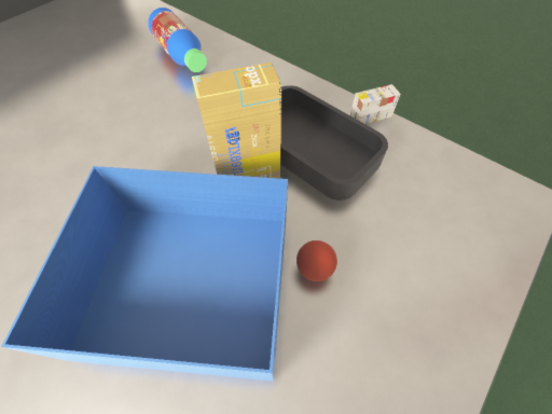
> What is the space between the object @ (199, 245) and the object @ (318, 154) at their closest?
57 mm.
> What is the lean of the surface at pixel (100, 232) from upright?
0°.
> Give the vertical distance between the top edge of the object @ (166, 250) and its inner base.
76 mm.
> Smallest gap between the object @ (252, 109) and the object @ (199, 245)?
33 mm.
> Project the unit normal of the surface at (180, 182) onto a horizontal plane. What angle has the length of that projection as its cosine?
0°.
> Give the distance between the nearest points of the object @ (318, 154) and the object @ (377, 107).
21 mm.
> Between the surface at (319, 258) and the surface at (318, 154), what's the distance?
158 mm.
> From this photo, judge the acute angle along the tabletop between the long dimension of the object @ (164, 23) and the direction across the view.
56°.
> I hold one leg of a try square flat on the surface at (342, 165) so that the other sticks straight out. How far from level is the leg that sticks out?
90°.
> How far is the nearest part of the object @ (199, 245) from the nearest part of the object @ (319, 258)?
13 mm.
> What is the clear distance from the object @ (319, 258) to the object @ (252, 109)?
102 mm.
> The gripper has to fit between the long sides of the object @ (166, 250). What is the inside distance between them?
155 mm.
